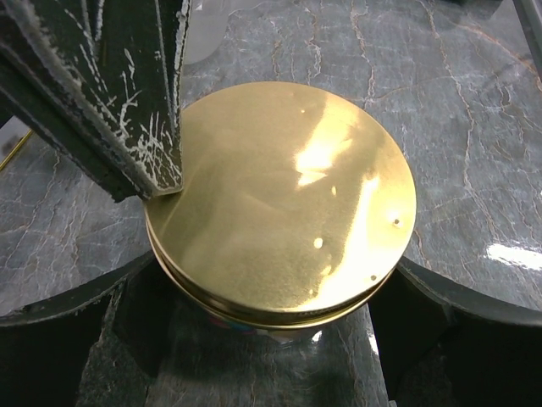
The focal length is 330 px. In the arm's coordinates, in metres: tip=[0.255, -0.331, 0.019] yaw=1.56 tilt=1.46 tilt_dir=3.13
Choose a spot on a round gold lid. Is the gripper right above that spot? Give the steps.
Round gold lid: at (290, 218)
Going straight down, the gripper lands at: (272, 246)
Offset right in the picture: about 0.001 m
Offset up in the picture: about -0.020 m (measured parallel to the ground, though from here the point appears above the landing spot)
Picture right, in the arm's axes = (cos(yaw), sin(yaw)) = (cos(1.56), sin(1.56)) = (0.011, 1.000)
Picture up, in the arm's axes = (-sin(yaw), cos(yaw)) = (-1.000, 0.011)
Move = offset right * picture right + offset up * picture up = 0.001 * (0.011, 1.000) + (-0.020) * (-1.000, 0.011) = (0.020, 0.001) m
New position = tip + move = (0.255, -0.331) + (0.020, 0.001) = (0.275, -0.330) m
Length of the move = sqrt(0.020^2 + 0.001^2) = 0.02002 m
Lined up (within 0.02 m)? 0.02002 >= 0.02, so no
